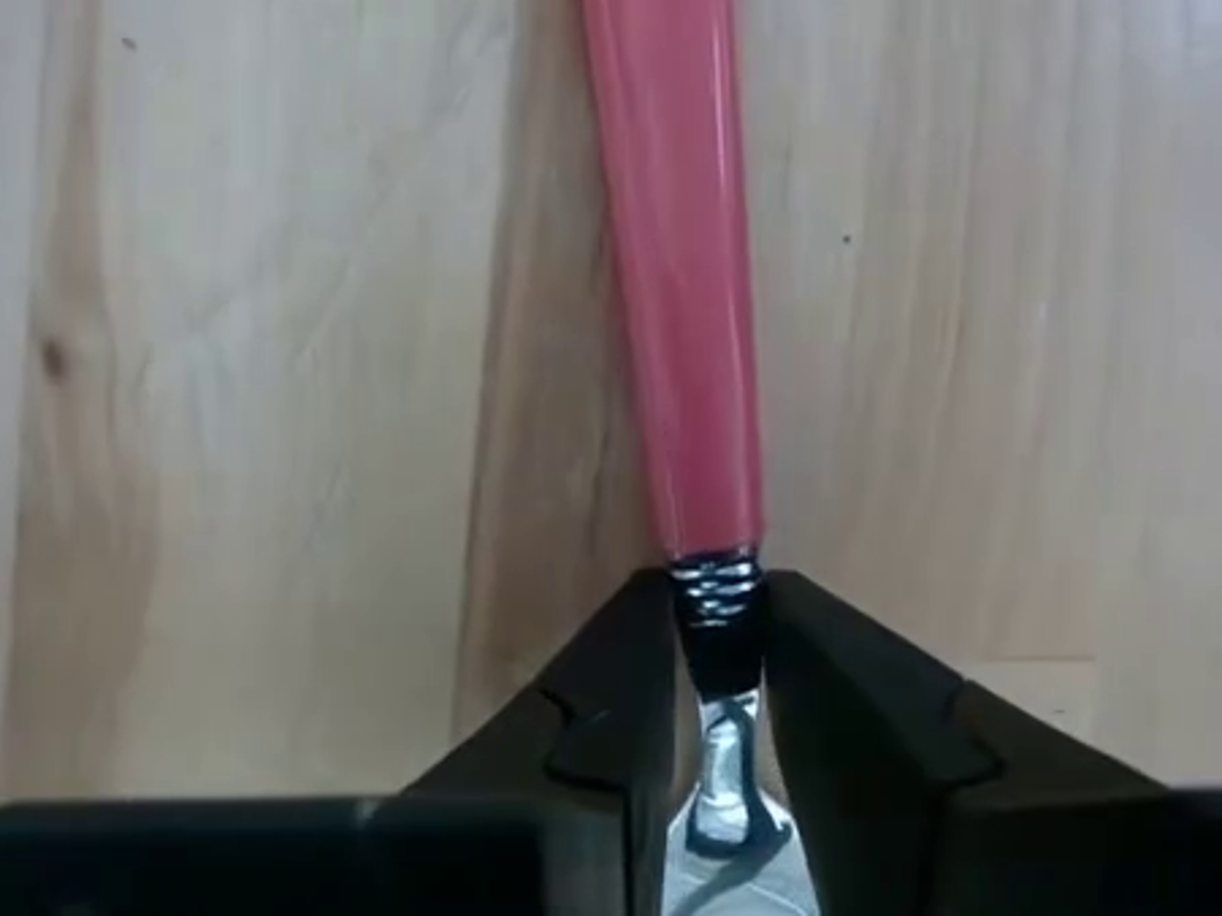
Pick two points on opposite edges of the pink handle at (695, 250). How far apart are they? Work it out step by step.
Actual span ≈ 1.3 cm
Opposite edges: (618, 255), (745, 247)
Span in pixels = √((745 - 618)² + (255 - 247)²) = 127 px
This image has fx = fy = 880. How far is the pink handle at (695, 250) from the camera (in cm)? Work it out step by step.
Distance from the camera = focal length × actual span / span in pixels = 880 × 1.3 / 127 = 9.0 cm
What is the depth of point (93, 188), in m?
0.078
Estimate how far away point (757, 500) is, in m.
0.094
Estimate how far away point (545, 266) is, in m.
0.088
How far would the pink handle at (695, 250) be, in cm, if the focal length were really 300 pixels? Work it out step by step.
Distance from the camera = focal length × actual span / span in pixels = 300 × 1.3 / 127 = 3.1 cm
